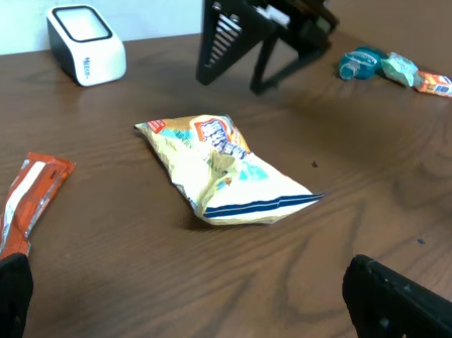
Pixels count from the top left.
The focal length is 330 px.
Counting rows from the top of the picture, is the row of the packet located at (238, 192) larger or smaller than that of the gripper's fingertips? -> smaller
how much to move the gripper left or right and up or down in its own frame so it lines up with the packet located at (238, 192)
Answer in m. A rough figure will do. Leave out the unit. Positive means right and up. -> (0.05, -0.09)
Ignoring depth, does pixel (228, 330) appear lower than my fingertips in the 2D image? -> yes
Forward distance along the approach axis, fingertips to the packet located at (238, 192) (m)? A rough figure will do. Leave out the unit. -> 0.19
